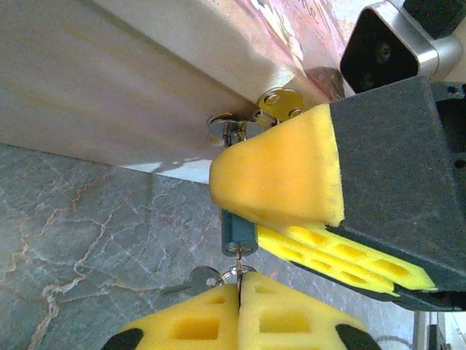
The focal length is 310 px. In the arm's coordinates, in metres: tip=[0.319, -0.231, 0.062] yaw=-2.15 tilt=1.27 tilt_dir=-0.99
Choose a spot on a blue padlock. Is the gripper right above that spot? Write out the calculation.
Blue padlock: pixel (239, 234)
Where the gripper would land: (239, 290)
Error right in the picture ≈ -0.009 m
Error up in the picture ≈ 0.013 m
Picture right, in the arm's axes = (cos(yaw), sin(yaw)) = (cos(-2.15), sin(-2.15)) = (-0.547, -0.837)
Picture up, in the arm's axes = (-sin(yaw), cos(yaw)) = (0.837, -0.547)
Move = error right × picture right + error up × picture up = -0.009 × (-0.547, -0.837) + 0.013 × (0.837, -0.547) = (0.016, 0.000) m
Goal = tip + move = (0.319, -0.231) + (0.016, 0.000) = (0.335, -0.231) m
Length of the move = √(0.016² + 0.000²) = 0.016 m
Lined up (within 0.02 m)? 0.016 < 0.02, so yes
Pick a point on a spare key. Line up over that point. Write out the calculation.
Spare key: pixel (193, 282)
Where the gripper would land: (239, 290)
Error right in the picture ≈ 0.026 m, after correcting for the viewing angle (in raw pixels, the point is left of the landing spot)
Error up in the picture ≈ 0.018 m
Picture right, in the arm's axes = (cos(yaw), sin(yaw)) = (cos(-2.15), sin(-2.15)) = (-0.547, -0.837)
Picture up, in the arm's axes = (-sin(yaw), cos(yaw)) = (0.837, -0.547)
Move = error right × picture right + error up × picture up = 0.026 × (-0.547, -0.837) + 0.018 × (0.837, -0.547) = (0.001, -0.032) m
Goal = tip + move = (0.319, -0.231) + (0.001, -0.032) = (0.320, -0.263) m
Length of the move = √(0.001² + (-0.032)²) = 0.032 m
Lined up before the move (within 0.02 m)? 0.032 ≥ 0.02, so no
